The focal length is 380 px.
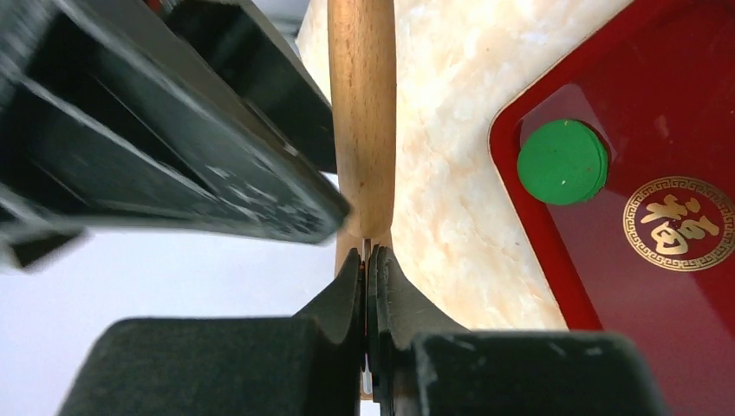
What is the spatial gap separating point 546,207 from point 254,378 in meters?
0.29

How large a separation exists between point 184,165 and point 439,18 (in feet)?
1.08

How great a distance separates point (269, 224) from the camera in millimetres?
106

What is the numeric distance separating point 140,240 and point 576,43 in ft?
1.56

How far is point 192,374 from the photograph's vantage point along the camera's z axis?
0.03 m

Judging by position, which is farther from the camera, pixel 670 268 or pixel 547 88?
pixel 547 88

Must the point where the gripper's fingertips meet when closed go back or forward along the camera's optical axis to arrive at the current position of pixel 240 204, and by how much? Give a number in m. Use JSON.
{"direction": "back", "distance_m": 0.046}

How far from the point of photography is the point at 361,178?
0.14 meters

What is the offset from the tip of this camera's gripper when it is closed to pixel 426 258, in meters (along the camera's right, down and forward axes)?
(0.059, 0.037, 0.270)

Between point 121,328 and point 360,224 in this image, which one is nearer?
point 121,328

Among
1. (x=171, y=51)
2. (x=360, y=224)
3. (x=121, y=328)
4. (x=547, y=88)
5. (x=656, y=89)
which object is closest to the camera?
(x=121, y=328)

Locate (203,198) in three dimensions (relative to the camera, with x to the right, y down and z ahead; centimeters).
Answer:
(-4.7, -0.3, 10.3)

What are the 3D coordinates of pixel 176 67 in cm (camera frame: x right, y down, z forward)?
(-4.3, -3.1, 8.2)

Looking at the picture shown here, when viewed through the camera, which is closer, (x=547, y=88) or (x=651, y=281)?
(x=651, y=281)

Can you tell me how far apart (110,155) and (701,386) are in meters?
0.31

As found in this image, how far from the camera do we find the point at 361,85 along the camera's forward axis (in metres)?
0.12

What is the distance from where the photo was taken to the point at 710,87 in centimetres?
19.4

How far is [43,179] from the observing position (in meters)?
0.10

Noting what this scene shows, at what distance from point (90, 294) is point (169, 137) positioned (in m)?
0.41

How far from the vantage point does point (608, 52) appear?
23.2 centimetres

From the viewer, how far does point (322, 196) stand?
0.10m

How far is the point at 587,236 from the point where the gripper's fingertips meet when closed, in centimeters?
18.5

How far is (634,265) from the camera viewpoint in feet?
0.78

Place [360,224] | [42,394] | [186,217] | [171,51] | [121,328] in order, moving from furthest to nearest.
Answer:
[42,394] > [360,224] > [186,217] > [171,51] > [121,328]

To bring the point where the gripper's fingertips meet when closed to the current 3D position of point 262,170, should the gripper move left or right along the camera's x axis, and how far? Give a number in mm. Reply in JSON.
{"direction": "left", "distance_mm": 29}

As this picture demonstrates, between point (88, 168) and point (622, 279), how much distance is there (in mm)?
286

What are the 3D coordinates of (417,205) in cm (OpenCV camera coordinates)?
(4.9, -0.2, 42.1)
